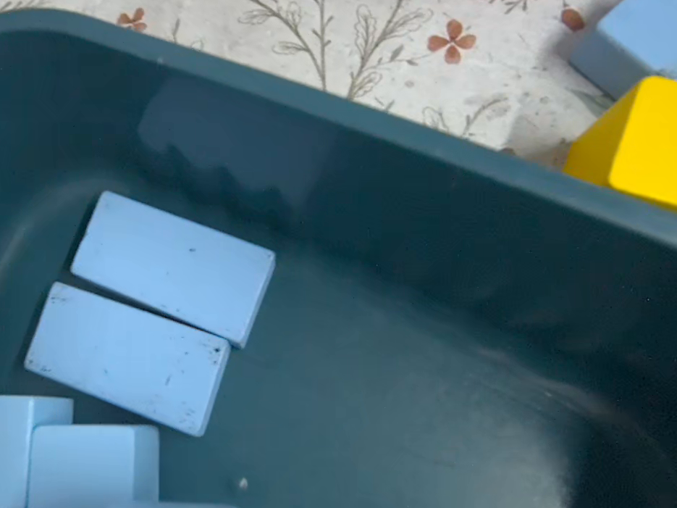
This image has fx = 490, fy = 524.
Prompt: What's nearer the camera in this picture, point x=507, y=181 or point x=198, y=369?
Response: Point x=507, y=181 sits closer.

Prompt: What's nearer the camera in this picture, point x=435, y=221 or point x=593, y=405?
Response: Point x=435, y=221 sits closer.

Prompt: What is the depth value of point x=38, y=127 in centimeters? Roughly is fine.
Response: Roughly 14 cm.

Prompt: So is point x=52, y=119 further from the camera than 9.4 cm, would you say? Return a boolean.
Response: True

